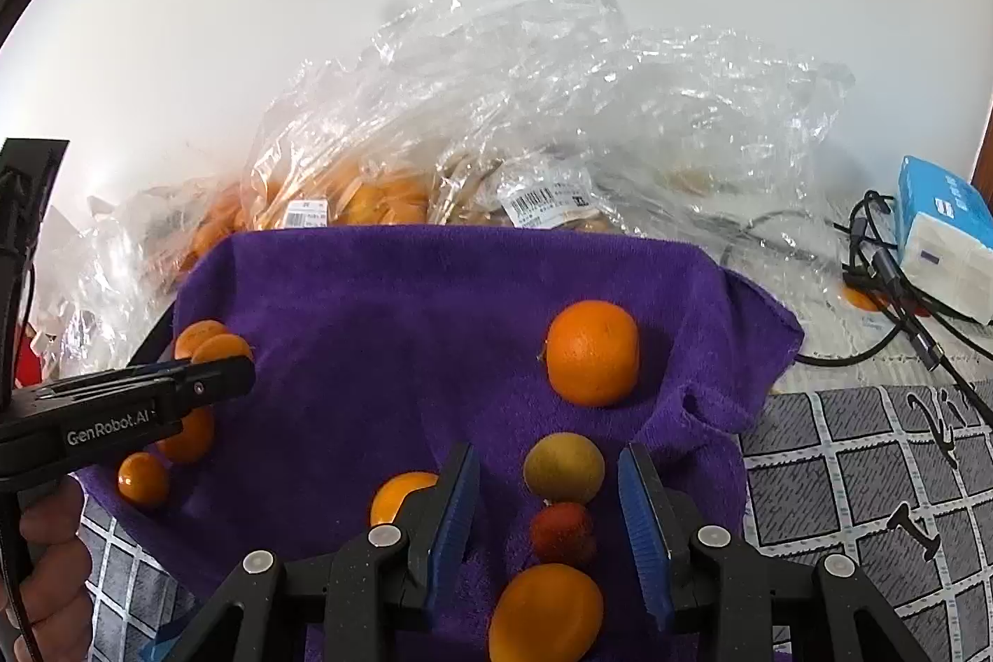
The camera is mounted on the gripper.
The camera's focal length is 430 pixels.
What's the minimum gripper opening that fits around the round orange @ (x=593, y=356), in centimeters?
3.6cm
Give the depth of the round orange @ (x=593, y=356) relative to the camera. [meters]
0.155m
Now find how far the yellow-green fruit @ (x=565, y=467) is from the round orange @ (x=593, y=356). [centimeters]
4.1cm
